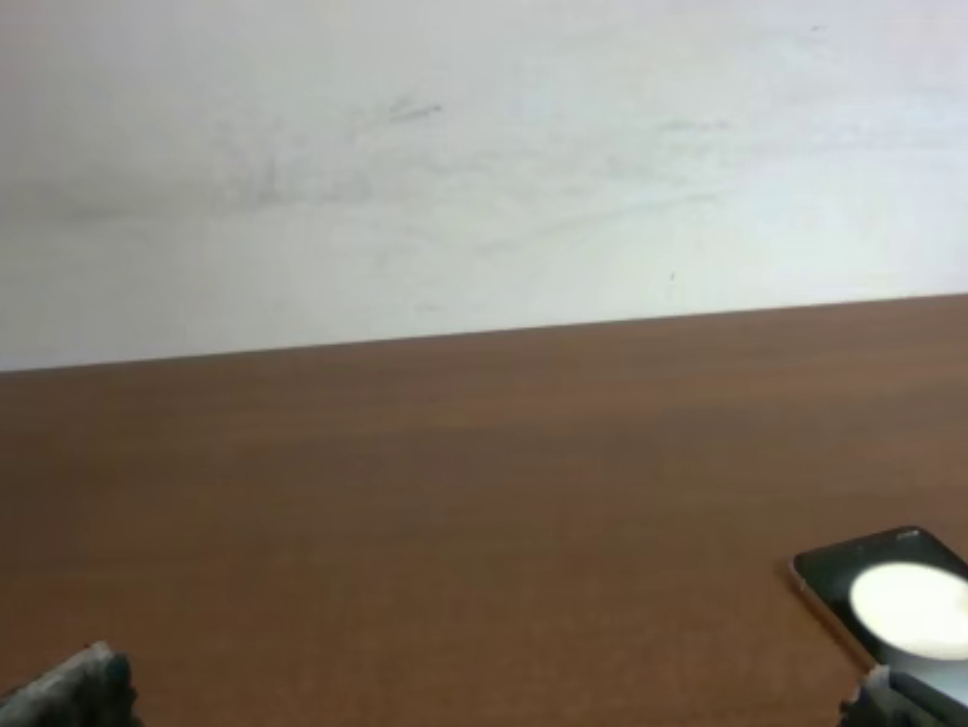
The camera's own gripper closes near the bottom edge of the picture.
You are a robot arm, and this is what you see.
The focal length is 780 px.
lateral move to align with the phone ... right by 172 millimetres
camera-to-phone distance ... 322 millimetres
